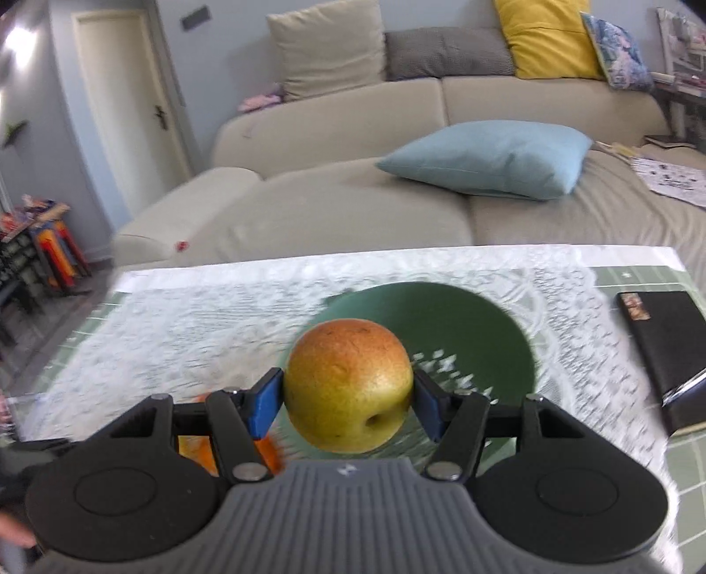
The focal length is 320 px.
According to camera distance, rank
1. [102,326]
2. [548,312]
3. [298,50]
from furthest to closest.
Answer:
[298,50], [102,326], [548,312]

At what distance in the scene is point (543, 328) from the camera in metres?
0.325

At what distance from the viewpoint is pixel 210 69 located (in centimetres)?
121.8

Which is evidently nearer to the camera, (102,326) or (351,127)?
(102,326)

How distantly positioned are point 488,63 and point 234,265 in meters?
1.100

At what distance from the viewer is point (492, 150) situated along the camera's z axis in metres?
0.566

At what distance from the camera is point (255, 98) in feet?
4.016

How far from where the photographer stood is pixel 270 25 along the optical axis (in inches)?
38.08

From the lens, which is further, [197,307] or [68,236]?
[68,236]

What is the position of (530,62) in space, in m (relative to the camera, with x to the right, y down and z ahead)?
(0.653, -0.840, 0.826)

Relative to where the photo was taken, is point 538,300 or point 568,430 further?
point 538,300

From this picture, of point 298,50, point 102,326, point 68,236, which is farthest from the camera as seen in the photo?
point 68,236

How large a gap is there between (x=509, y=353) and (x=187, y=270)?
2.124 ft

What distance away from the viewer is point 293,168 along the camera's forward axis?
1.214 metres

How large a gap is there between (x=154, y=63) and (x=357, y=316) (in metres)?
3.238

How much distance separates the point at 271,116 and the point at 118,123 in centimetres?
175.5

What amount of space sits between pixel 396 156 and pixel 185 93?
4.390 feet

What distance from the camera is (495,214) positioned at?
583 mm

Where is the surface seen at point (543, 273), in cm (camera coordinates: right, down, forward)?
(27.0, -3.3, 40.1)

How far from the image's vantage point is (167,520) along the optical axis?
39 mm

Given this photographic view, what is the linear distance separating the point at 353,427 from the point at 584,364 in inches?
11.32

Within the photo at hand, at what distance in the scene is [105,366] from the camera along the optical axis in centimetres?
43.9

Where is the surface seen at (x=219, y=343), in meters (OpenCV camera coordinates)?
(-0.177, 0.064, 0.430)
